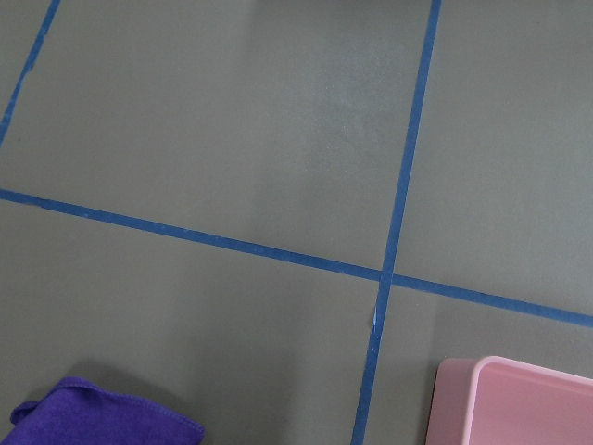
The actual distance between pixel [305, 209] and pixel [191, 411] is close to 204 mm.
The camera sees pixel [381, 330] at a depth of 379 mm.
In camera coordinates, pixel [191, 411] has a depth of 368 mm.
From the lens, pixel [468, 176] is about 409 mm away.
Looking through the camera, pixel [382, 344] is about 376 mm away.
The range from the camera to pixel [305, 209] is 405 mm.
The camera is separated from pixel [321, 137] by 420 mm.
Between pixel [381, 330] and pixel [350, 366], the distance is 41 mm.
